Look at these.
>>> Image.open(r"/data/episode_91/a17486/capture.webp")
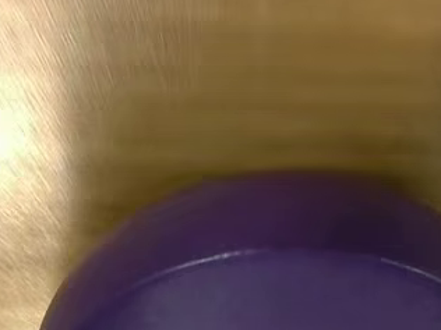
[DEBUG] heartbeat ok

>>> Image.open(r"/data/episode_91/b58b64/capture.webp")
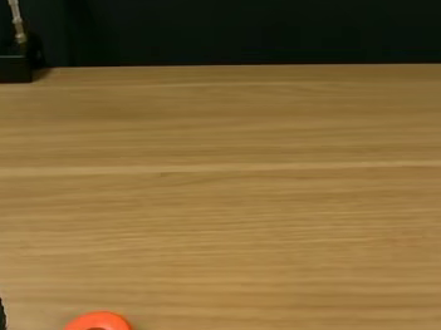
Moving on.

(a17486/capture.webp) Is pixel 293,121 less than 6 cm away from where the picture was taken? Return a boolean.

False

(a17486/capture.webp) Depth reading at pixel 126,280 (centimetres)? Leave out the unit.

7.1

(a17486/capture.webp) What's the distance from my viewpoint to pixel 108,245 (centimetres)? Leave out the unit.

8.0

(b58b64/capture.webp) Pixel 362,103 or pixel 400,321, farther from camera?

pixel 362,103

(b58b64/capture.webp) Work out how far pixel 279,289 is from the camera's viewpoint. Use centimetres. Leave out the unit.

31.3

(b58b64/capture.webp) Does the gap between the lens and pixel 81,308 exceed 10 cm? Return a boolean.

True

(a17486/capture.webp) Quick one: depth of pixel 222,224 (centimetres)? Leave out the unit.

7.1

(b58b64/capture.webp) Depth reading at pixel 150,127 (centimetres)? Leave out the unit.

48.8

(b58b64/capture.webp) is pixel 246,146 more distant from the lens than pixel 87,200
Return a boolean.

True

